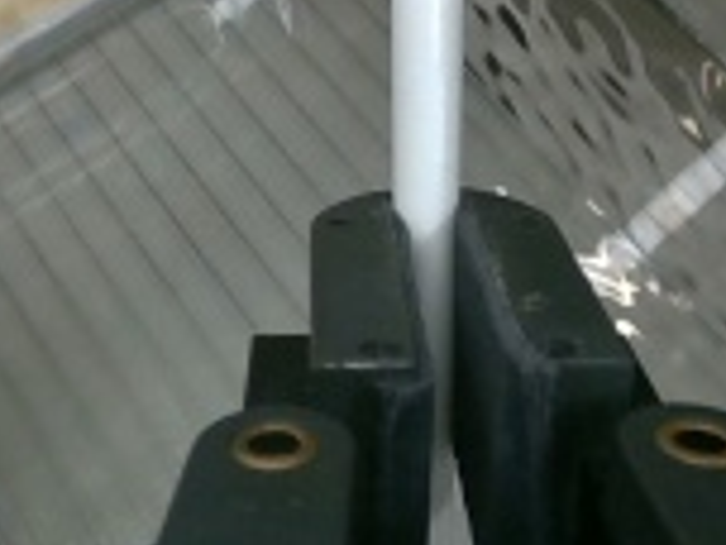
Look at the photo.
the surface at 74,509 distance to camera = 22.0 cm
farther from camera (the surface at 298,16 vs the surface at 222,408) = The surface at 298,16
the surface at 179,442 range from camera = 22.3 cm
